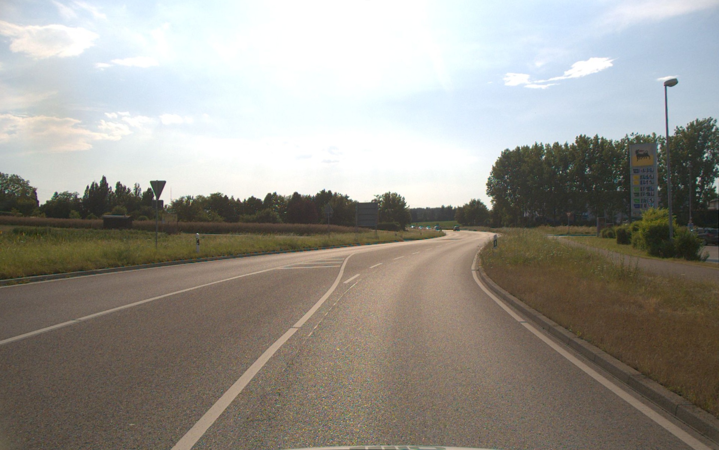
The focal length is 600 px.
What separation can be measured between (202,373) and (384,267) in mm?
16243

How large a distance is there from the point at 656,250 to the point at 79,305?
26293 mm

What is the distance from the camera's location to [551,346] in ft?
25.9

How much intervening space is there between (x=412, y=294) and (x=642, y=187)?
115 feet

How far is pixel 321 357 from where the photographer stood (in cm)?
706

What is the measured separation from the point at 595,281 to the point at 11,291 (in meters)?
13.3

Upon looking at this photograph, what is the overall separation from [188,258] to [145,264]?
3.49 m

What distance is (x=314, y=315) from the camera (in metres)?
10.2

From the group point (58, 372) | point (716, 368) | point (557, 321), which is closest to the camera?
point (716, 368)

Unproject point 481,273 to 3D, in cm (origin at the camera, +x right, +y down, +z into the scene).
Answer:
(371, 157, 1926)

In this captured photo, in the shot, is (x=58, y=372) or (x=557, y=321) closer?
(x=58, y=372)

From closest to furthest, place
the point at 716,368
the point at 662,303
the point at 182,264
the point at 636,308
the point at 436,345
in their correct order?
the point at 716,368 < the point at 436,345 < the point at 636,308 < the point at 662,303 < the point at 182,264

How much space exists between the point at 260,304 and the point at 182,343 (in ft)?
12.8

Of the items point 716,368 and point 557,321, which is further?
point 557,321

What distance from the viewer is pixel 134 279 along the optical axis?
1639 centimetres

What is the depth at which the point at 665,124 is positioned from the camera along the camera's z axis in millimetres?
29081

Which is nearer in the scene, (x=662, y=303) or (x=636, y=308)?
(x=636, y=308)

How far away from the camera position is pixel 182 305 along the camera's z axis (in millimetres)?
11180

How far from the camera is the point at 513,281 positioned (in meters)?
14.2

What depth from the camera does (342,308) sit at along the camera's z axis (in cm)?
1125

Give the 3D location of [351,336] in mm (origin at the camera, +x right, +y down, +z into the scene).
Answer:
(-188, 1528, 8422)

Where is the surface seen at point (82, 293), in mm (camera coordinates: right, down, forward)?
(-5959, 1459, 12760)

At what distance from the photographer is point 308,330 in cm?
891
